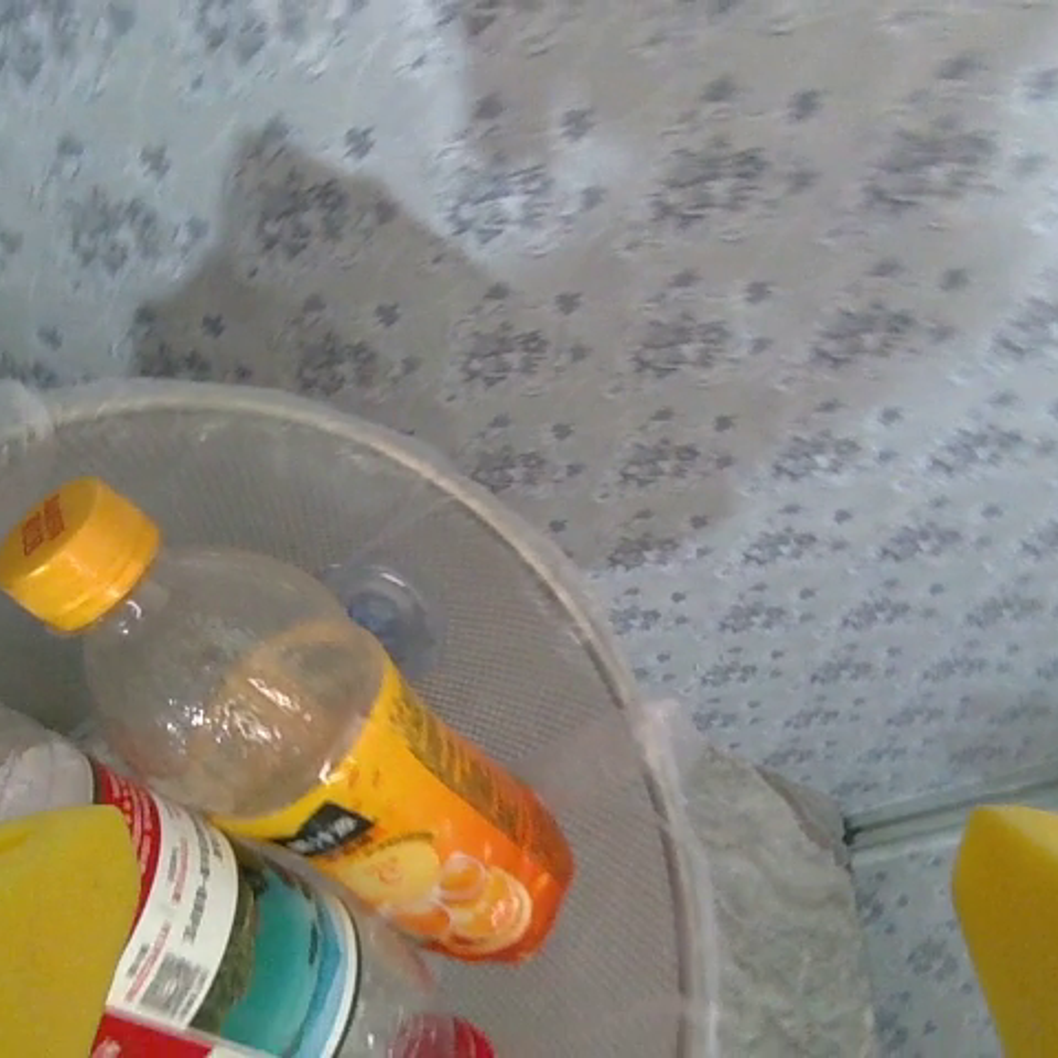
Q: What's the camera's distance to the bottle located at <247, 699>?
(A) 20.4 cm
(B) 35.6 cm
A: (A) 20.4 cm
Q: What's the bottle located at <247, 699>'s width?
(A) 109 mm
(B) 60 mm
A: (B) 60 mm
